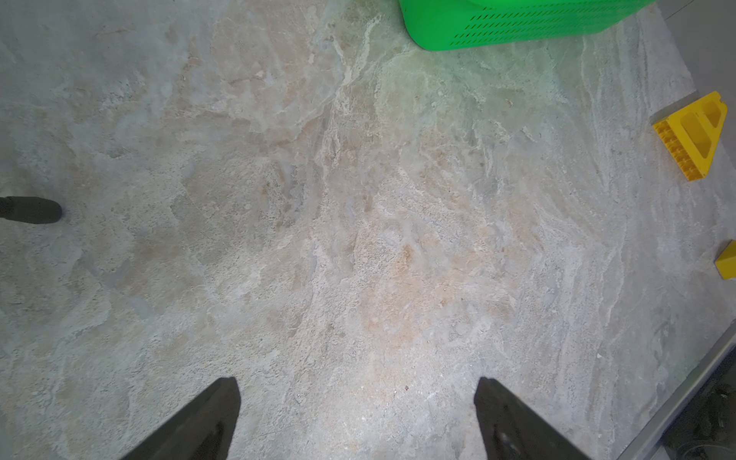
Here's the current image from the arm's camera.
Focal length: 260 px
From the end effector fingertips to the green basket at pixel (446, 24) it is thirty-one centimetres.
